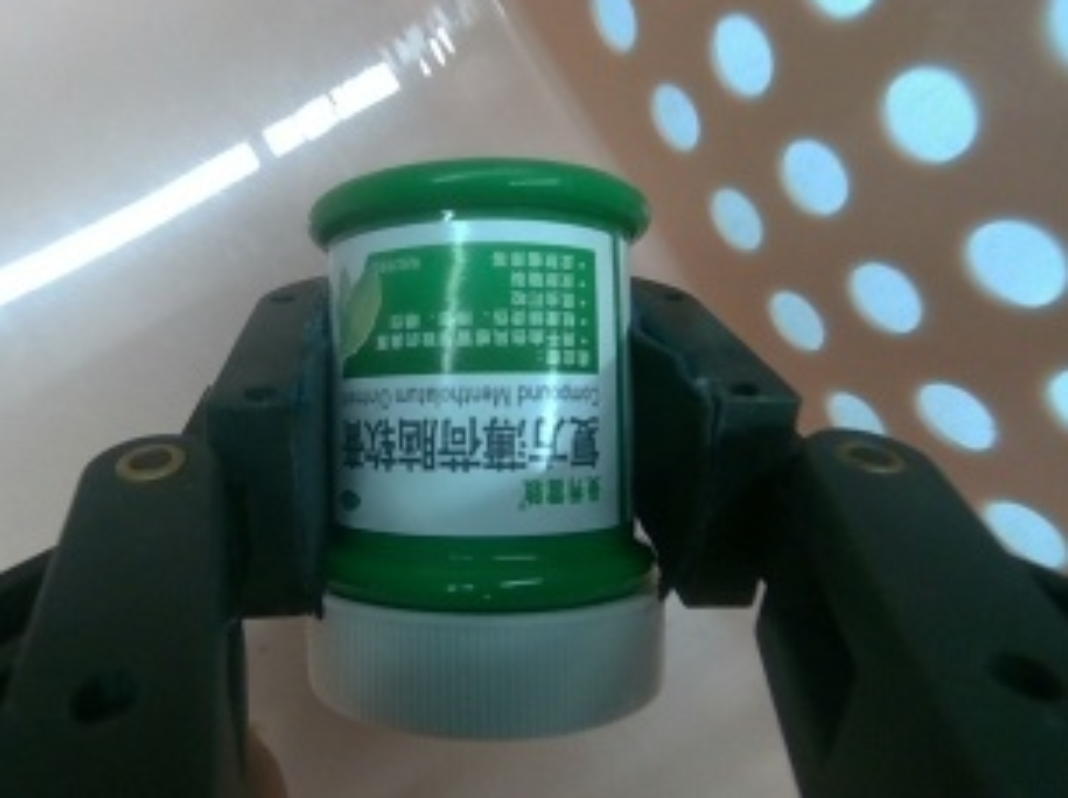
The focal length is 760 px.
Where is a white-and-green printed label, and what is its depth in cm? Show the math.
Position in the image: (477, 306)
Edge pixels: (477, 222), (477, 533)
Span in the image = 533 - 222 = 311 px
Actual span ≈ 3.1 cm
Depth = focal length * actual span / span in the image = 760 * 3.1 / 311 = 7.6 cm
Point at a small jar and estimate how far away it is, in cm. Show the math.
Position in the image: (484, 638)
Edge pixels: (484, 159), (484, 736)
Span in the image = 736 - 159 = 577 px
Actual span ≈ 5.7 cm
Depth = focal length * actual span / span in the image = 760 * 5.7 / 577 = 7.5 cm
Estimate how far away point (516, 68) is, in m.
0.117
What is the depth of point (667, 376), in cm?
8.2
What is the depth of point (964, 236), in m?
0.071
